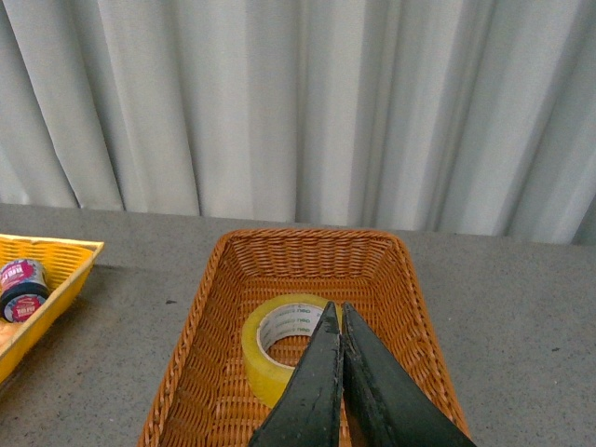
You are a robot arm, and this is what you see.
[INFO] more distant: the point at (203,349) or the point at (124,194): The point at (124,194).
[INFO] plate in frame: 0.
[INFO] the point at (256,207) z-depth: 64.0 cm.
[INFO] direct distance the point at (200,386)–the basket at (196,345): 3.8 cm.
